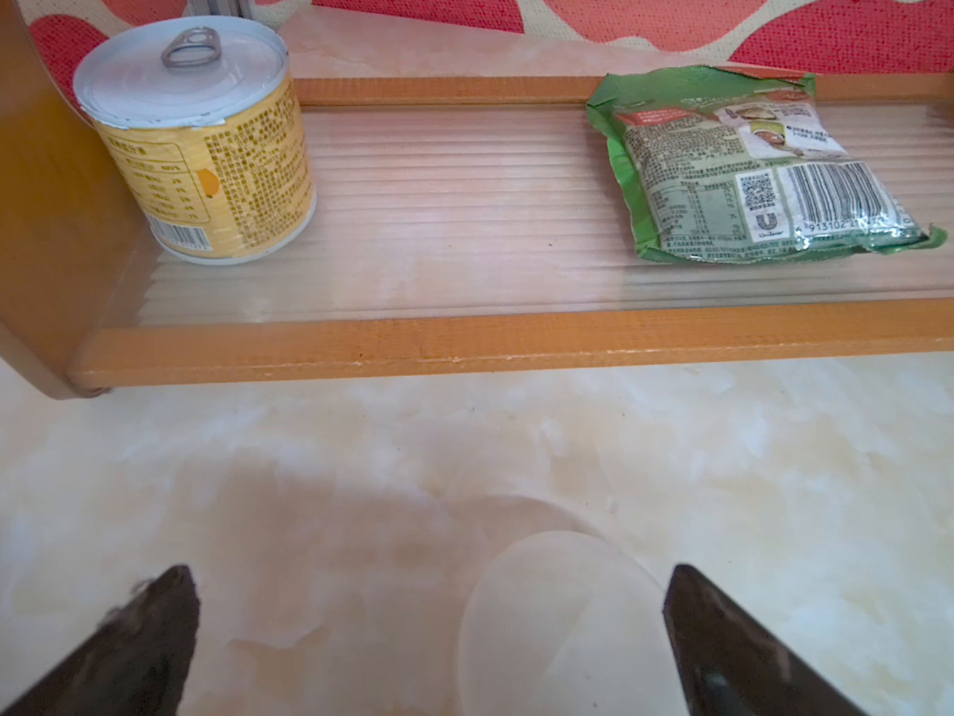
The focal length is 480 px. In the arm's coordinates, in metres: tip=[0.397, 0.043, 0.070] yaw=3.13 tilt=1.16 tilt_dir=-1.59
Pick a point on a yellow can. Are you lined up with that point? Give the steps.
Yellow can: at (203, 151)
Spot straight below the gripper: (428, 635)
Error right in the picture: about -0.081 m
Error up in the picture: about 0.127 m
Picture right, in the arm's axes = (cos(yaw), sin(yaw)) = (cos(3.13), sin(3.13)) = (-1.000, 0.012)
Picture up, in the arm's axes = (-sin(yaw), cos(yaw)) = (-0.012, -1.000)
Move = error right * picture right + error up * picture up = -0.081 * (-1.000, 0.012) + 0.127 * (-0.012, -1.000) = (0.079, -0.128) m
Target = tip + move = (0.397, 0.043) + (0.079, -0.128) = (0.476, -0.085) m
Distance to move = sqrt(0.079^2 + (-0.128)^2) = 0.150 m
Lined up (within 0.02 m)? 0.150 >= 0.02, so no
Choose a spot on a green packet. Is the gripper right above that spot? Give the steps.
Green packet: at (757, 173)
Spot straight below the gripper: (428, 635)
Error right in the picture: about 0.138 m
Error up in the picture: about 0.152 m
Picture right, in the arm's axes = (cos(yaw), sin(yaw)) = (cos(3.13), sin(3.13)) = (-1.000, 0.012)
Picture up, in the arm's axes = (-sin(yaw), cos(yaw)) = (-0.012, -1.000)
Move = error right * picture right + error up * picture up = 0.138 * (-1.000, 0.012) + 0.152 * (-0.012, -1.000) = (-0.140, -0.150) m
Target = tip + move = (0.397, 0.043) + (-0.140, -0.150) = (0.257, -0.107) m
Distance to move = sqrt((-0.140)^2 + (-0.150)^2) = 0.205 m
Lined up (within 0.02 m)? 0.205 >= 0.02, so no
